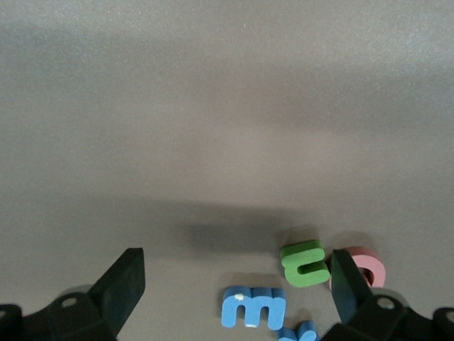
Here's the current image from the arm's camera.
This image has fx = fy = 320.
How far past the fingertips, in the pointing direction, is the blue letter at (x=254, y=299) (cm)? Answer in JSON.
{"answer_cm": 1.4}
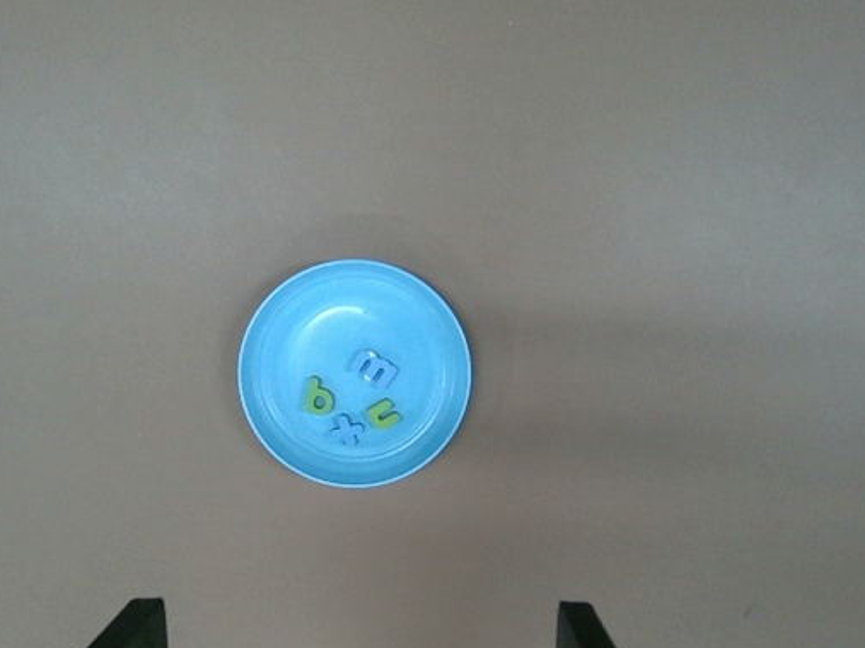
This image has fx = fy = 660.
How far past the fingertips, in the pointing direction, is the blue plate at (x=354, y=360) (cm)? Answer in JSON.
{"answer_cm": 42.8}
